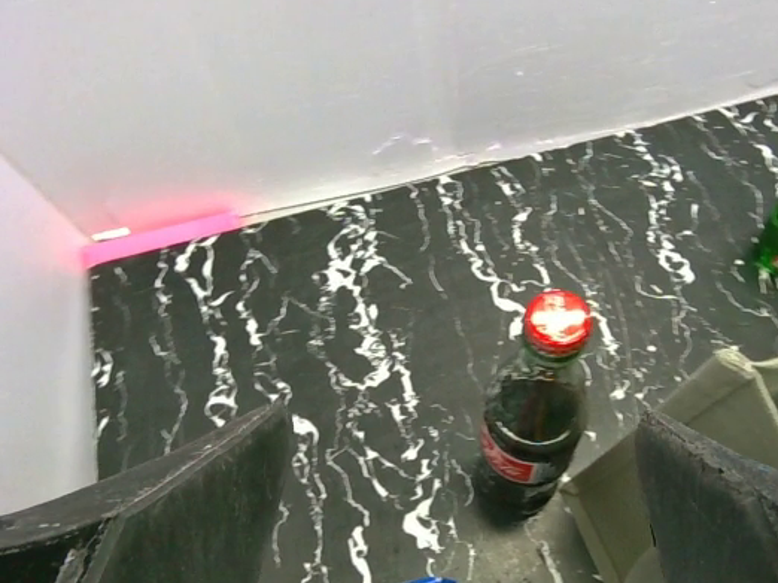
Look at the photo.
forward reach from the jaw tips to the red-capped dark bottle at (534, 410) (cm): 8
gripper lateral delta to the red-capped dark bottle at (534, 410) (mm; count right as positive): 35
